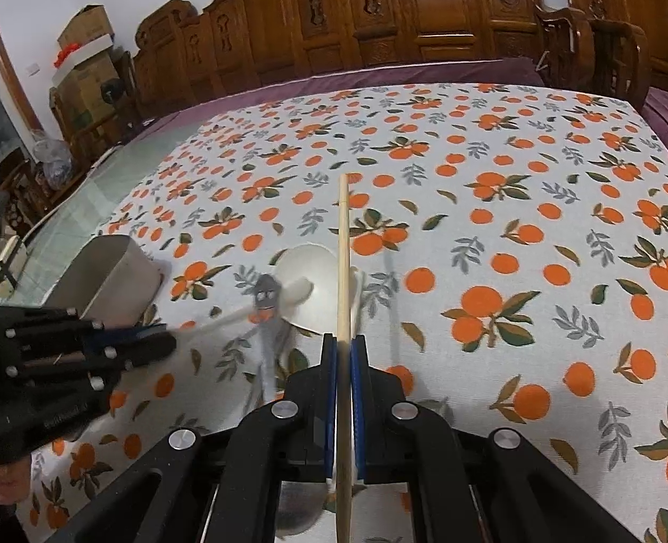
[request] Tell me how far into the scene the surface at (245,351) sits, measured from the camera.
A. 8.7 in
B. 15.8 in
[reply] A.
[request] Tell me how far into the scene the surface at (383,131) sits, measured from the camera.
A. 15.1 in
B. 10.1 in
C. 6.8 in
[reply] A.
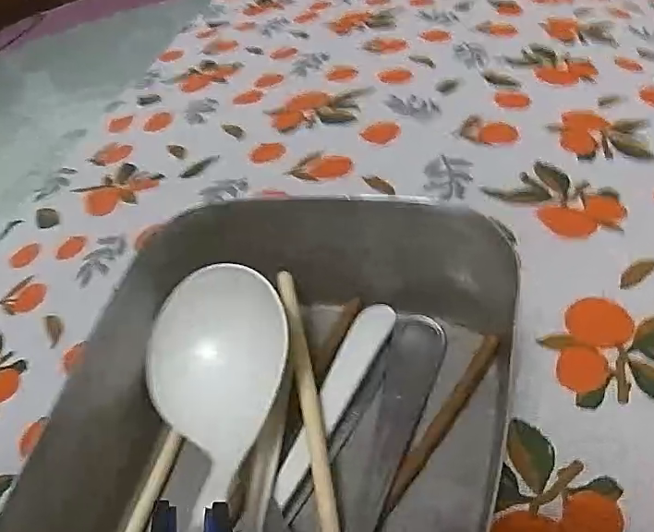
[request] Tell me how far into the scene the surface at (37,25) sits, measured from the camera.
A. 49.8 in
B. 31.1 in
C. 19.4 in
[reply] A.
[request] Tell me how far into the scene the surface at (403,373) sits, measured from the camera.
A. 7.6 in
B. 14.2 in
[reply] A.
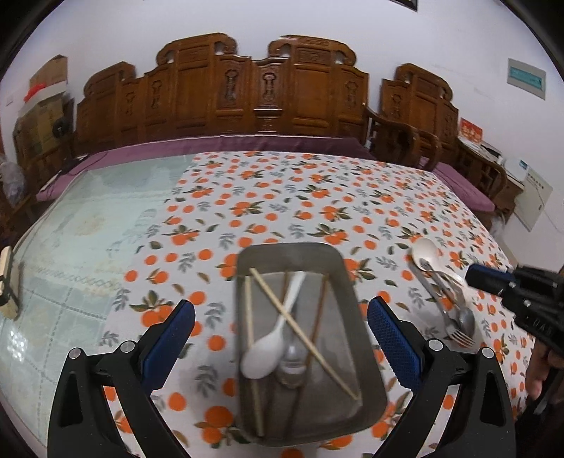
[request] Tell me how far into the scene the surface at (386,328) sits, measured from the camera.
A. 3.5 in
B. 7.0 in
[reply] A.
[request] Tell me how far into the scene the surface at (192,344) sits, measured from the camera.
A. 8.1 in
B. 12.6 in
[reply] A.
